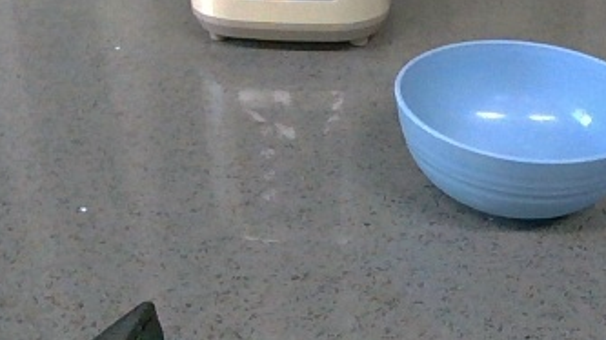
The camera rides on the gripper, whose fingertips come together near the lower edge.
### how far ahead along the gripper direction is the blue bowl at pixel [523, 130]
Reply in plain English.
The along-axis distance from the fingertips to the blue bowl at pixel [523, 130] works out to 31.5 centimetres.

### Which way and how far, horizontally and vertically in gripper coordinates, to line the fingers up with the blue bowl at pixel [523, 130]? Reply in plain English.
The sideways and vertical offset from the gripper's axis to the blue bowl at pixel [523, 130] is 7.1 centimetres right and 12.4 centimetres down.

